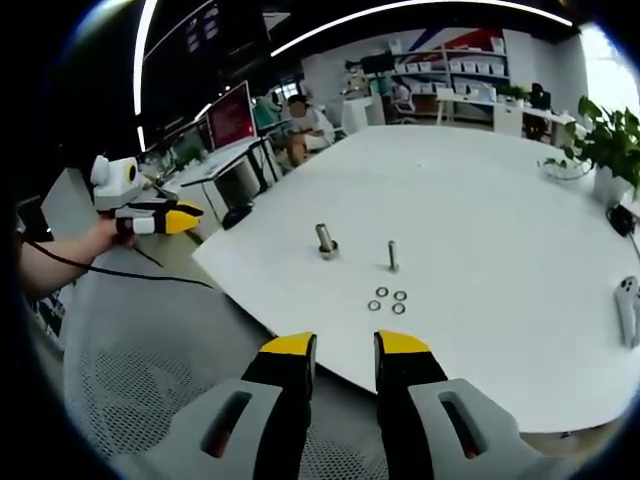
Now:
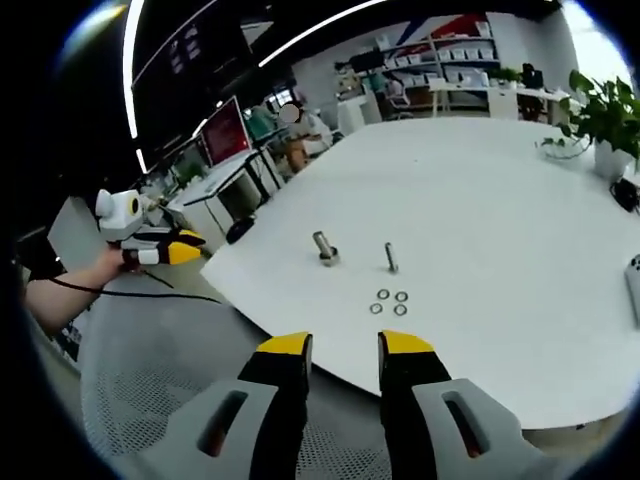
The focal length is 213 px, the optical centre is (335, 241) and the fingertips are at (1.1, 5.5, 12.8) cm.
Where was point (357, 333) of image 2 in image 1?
[355, 330]
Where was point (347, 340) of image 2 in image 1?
[344, 336]
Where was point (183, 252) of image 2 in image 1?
[181, 220]
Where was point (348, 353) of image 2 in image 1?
[346, 350]
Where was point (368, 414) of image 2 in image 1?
[365, 413]
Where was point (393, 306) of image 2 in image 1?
[391, 304]
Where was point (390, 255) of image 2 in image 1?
[392, 253]
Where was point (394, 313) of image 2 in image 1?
[392, 312]
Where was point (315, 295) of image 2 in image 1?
[312, 288]
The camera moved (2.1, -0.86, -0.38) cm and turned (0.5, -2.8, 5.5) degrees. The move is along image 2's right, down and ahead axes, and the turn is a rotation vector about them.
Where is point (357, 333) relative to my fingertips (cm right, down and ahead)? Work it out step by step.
Same point in image 1: (355, 330)
Lens distortion: small
Without the rotation = (355, 330) rotated by (-0.5, 2.8, -5.5) degrees = (374, 330)
Shift in x = 374 - 357 = 17 px
Pixels from centre = 374 - 335 = 39 px
Depth = (focal length * move right - pixels from centre * move ahead) / shift = (213 * 2.1 - 39 * (-0.38)) / 17 = (447.3 - (-14.82)) / 17 = 462.12 / 17 = 27.2 cm
Right of the camera ~ 3.0 cm
Down from the camera ~ 12.7 cm
From the fingertips = (right, down, depth) - fingertips = (3.0, 12.7, 27.2) - (1.1, 5.5, 12.8) = (1.9, 7.2, 14.4) cm
Would closing now pinch that exact spot? no
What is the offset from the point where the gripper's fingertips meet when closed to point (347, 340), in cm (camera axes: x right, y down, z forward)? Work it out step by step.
Same point in image 1: (344, 336)
Lens distortion: small
Without the rotation = (344, 336) rotated by (-0.5, 2.8, -5.5) degrees = (364, 337)
Shift in x = 364 - 347 = 17 px
Pixels from centre = 364 - 335 = 29 px
Depth = (focal length * move right - pixels from centre * move ahead) / shift = (213 * 2.1 - 29 * (-0.38)) / 17 = (447.3 - (-11.02)) / 17 = 458.32 / 17 = 27.0 cm
Right of the camera ~ 1.7 cm
Down from the camera ~ 13.8 cm
From the fingertips = (right, down, depth) - fingertips = (1.7, 13.8, 27.0) - (1.1, 5.5, 12.8) = (0.6, 8.3, 14.2) cm
Would closing now pinch that exact spot? no
